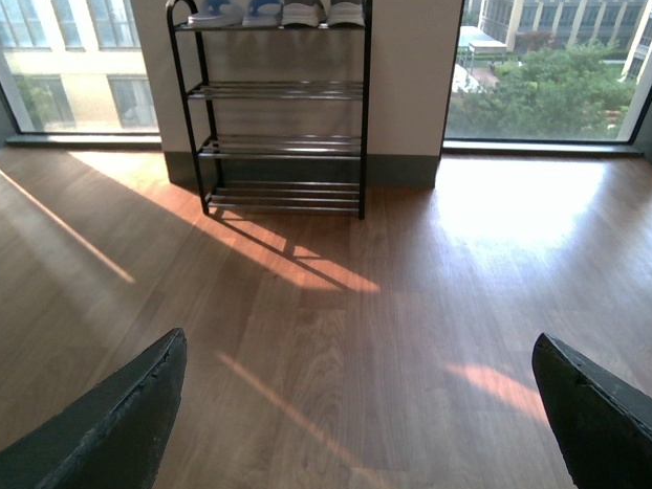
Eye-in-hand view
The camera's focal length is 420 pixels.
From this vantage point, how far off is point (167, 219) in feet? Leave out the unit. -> 4.1
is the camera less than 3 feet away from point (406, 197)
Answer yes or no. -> No.
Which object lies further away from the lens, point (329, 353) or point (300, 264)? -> point (300, 264)
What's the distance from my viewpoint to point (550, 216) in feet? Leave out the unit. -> 4.2
